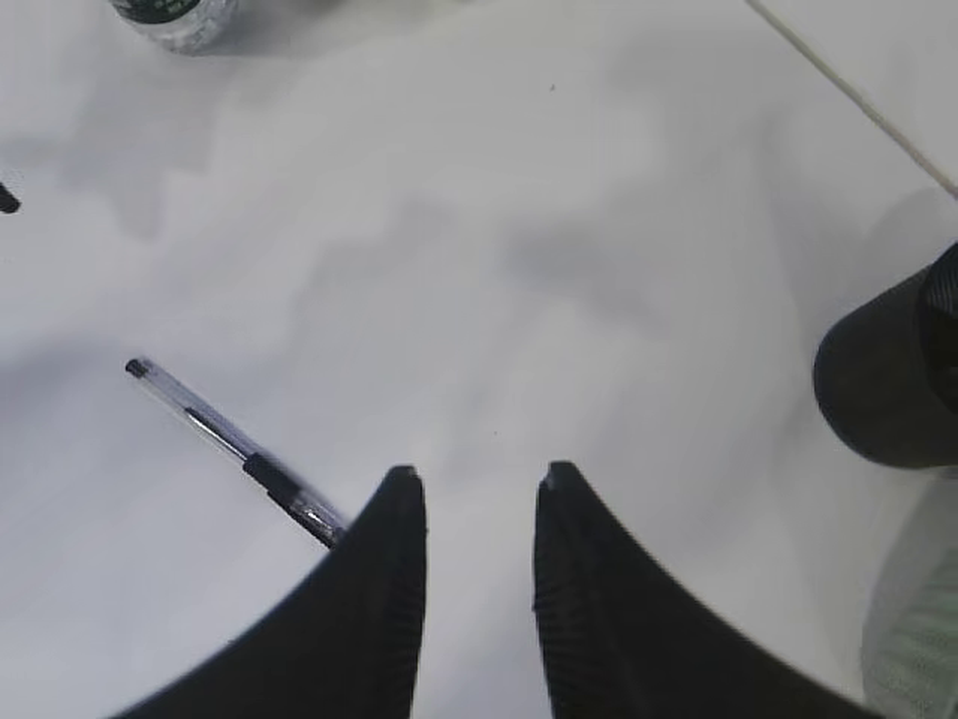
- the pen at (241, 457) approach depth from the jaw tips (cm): 21.3
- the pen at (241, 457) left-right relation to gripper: left
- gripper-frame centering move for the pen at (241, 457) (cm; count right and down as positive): (-11.3, 13.6)
